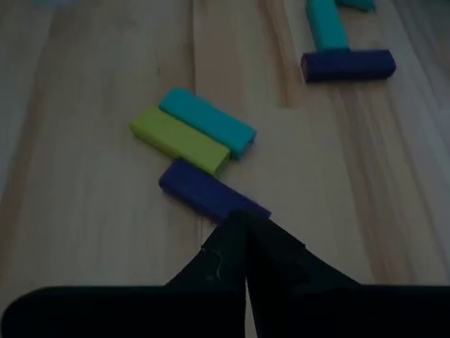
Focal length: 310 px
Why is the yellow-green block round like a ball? It isn't round; the yellow-green block is long and rectangular.
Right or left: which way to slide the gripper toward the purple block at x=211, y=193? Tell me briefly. Relative to the end effector, the purple block at x=211, y=193 falls on the left.
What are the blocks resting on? The blocks are resting on a wooden surface.
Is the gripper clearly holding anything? No, nothing is clearly held
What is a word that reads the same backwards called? A word that reads the same backwards is called a palindrome.
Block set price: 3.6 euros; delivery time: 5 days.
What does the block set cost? The block set costs 3.6 euros.
